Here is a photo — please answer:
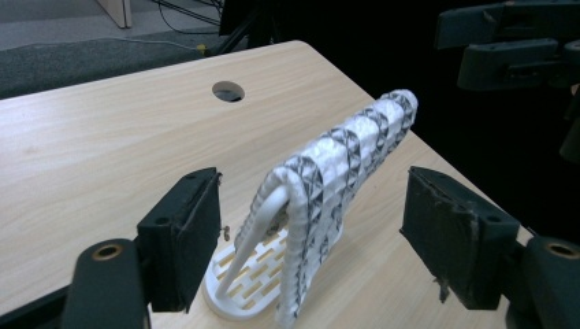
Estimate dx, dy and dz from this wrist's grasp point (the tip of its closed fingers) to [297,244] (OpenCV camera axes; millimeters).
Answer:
(-6, 32, 28)

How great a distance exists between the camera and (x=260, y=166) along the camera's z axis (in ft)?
1.252

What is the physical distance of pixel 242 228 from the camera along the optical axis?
0.576 ft

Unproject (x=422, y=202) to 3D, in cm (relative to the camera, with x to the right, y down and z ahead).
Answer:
(3.9, 1.1, 8.7)

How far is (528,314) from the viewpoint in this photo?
60 millimetres

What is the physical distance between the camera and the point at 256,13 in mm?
1330

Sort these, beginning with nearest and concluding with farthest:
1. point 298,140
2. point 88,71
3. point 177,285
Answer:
point 177,285
point 298,140
point 88,71

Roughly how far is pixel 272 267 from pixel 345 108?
1.044 ft

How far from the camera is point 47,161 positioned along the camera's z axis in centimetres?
30.2

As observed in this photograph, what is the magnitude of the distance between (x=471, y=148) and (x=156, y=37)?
4.897 feet

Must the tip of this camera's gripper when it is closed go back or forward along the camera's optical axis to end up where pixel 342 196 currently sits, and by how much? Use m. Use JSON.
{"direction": "forward", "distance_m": 0.053}

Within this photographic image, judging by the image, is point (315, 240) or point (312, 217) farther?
point (315, 240)

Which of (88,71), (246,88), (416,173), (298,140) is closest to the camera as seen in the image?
(416,173)

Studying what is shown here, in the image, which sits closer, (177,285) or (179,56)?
(177,285)

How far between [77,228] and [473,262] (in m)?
0.316

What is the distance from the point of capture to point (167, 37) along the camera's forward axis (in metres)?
1.523

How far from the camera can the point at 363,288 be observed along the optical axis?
32.0 centimetres

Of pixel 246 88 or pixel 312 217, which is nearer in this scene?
pixel 312 217

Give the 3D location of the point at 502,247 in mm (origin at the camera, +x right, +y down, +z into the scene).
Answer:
(48, 19, 66)

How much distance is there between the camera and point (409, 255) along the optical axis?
365 millimetres

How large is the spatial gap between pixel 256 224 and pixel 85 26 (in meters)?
1.720

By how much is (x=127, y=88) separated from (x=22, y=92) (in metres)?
1.033

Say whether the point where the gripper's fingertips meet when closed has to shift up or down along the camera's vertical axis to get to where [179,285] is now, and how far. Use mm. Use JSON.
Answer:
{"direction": "down", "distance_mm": 21}

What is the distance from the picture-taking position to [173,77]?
43.6 centimetres

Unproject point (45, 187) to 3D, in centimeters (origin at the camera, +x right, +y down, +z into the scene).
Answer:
(-23.6, 2.3, 28.6)

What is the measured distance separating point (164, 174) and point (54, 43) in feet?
4.568

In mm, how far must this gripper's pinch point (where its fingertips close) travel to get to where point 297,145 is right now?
313
